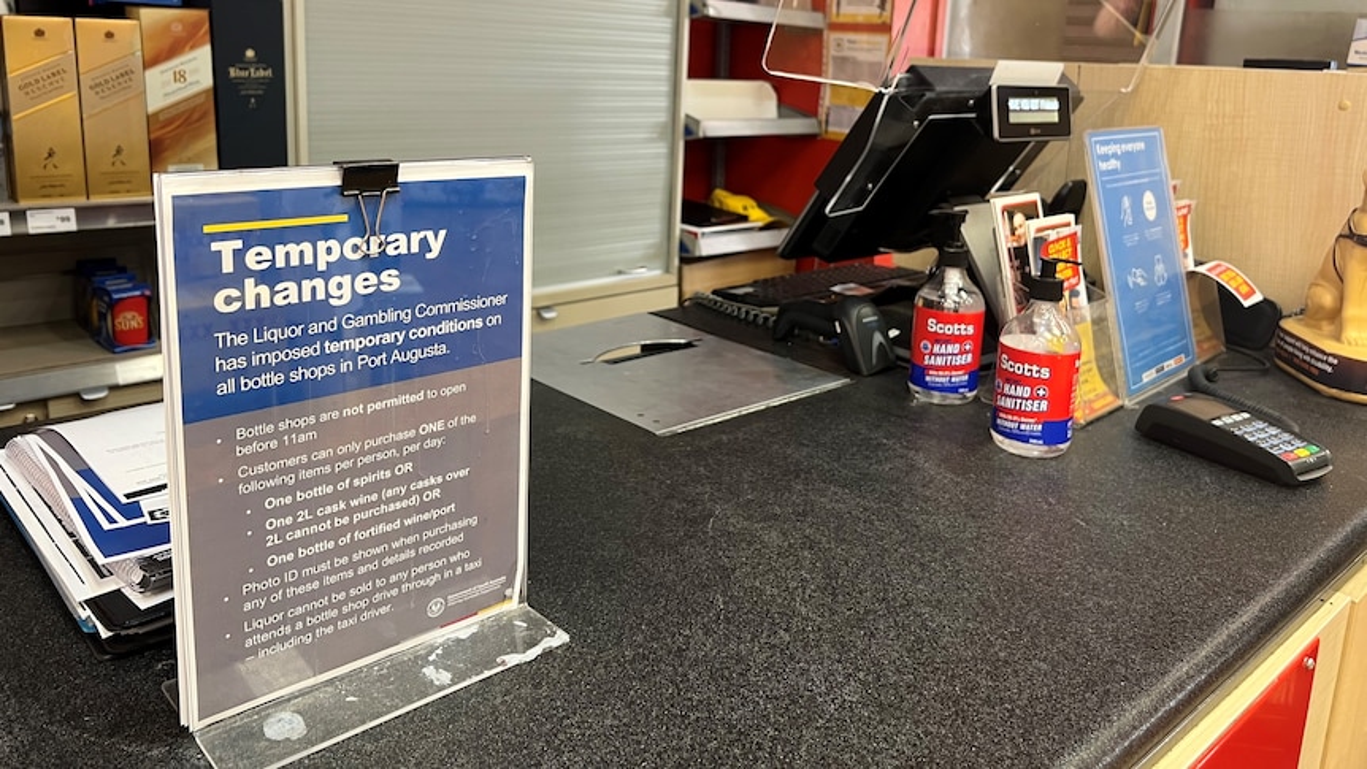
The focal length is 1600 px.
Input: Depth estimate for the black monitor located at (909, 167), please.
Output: roughly 1.798 meters
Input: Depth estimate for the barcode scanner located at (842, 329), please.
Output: roughly 1.799 meters
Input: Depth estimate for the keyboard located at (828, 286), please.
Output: roughly 2.082 meters
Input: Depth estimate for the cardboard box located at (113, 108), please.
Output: roughly 2.256 meters
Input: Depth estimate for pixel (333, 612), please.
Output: roughly 1.152 meters
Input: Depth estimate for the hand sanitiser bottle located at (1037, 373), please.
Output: roughly 1.533 meters
